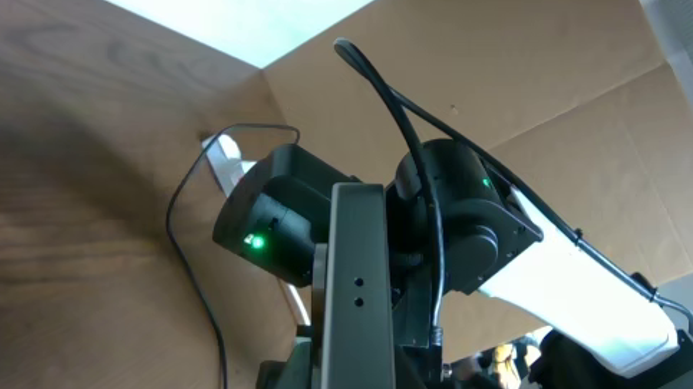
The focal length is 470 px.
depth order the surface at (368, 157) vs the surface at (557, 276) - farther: the surface at (368, 157)
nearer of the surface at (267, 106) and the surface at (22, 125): the surface at (22, 125)
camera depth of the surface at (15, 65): 17.7in
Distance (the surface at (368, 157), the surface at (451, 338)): 17.7in
